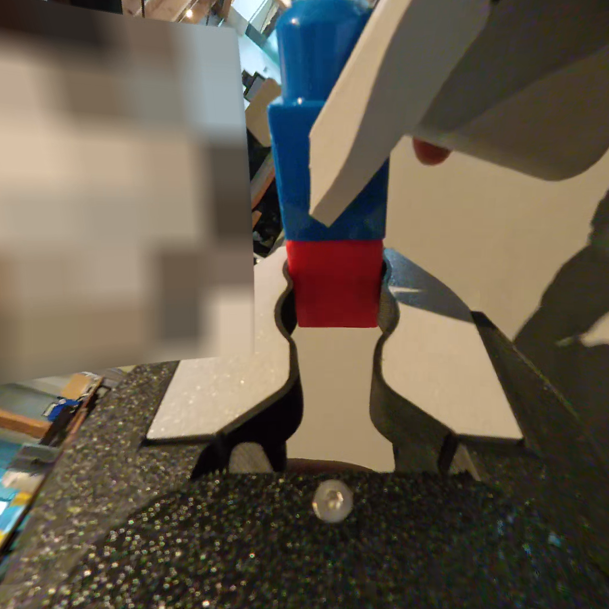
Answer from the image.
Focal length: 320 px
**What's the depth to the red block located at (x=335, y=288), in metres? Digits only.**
0.113

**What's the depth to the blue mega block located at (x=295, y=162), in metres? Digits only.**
0.085

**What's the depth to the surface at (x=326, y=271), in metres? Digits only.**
0.109

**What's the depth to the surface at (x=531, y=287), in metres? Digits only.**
0.160

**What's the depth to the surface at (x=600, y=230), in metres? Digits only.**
0.142

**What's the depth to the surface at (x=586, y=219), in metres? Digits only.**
0.150

